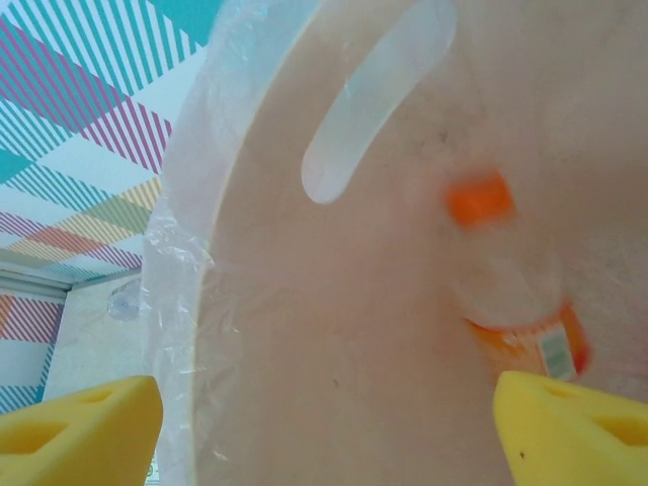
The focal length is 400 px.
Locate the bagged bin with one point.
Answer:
(334,335)

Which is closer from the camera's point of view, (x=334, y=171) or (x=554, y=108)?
(x=334, y=171)

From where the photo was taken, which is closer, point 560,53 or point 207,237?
point 207,237

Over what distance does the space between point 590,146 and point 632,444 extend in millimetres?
183

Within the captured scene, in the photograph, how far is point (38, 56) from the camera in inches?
10.90

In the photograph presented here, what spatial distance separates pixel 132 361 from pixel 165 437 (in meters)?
0.605

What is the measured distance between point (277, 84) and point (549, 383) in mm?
110

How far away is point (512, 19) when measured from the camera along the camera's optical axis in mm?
149

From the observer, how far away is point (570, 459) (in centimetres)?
6.6

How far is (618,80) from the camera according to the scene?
0.574ft

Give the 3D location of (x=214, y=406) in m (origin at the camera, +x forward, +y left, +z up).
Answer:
(0.111, 0.030, -0.046)

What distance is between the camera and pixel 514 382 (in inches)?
3.30

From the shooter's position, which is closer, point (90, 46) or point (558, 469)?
point (558, 469)

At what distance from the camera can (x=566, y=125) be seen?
198mm

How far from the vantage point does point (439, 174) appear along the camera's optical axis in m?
0.202

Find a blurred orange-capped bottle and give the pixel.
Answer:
[506, 274]

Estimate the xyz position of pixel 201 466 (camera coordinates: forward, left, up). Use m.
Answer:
(0.102, 0.030, -0.057)

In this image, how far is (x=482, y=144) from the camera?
200 mm

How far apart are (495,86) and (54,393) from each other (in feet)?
2.917
